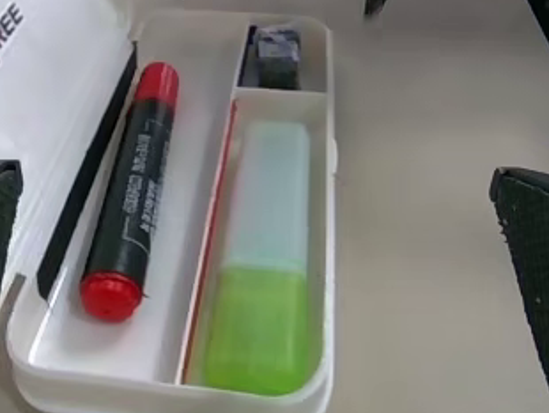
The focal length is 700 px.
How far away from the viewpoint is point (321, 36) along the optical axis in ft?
1.031

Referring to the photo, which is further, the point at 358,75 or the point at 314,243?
the point at 358,75

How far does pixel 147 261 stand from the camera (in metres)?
0.208

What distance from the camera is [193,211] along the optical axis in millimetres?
238

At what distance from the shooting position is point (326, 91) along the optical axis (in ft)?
0.901

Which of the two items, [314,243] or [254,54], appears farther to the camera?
[254,54]

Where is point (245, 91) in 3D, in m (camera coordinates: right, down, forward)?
(-0.012, -0.044, 0.265)

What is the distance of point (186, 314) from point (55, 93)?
8.8 cm

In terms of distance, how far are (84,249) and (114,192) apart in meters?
0.020

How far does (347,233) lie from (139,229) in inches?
2.79

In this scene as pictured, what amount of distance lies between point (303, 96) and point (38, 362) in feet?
0.452

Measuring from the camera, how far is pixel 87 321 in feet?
0.663

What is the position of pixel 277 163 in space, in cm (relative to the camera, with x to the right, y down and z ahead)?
(0.0, -1.5, 24.0)

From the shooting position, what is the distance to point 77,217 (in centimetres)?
22.3

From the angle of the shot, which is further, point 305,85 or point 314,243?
point 305,85

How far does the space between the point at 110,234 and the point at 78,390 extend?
1.91 inches

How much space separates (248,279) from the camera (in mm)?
197

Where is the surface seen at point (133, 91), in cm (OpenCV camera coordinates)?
(-5.7, -4.6, 27.4)

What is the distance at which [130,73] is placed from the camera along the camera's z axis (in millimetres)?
278

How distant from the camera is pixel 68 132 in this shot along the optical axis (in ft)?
0.755

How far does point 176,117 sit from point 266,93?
0.037 meters
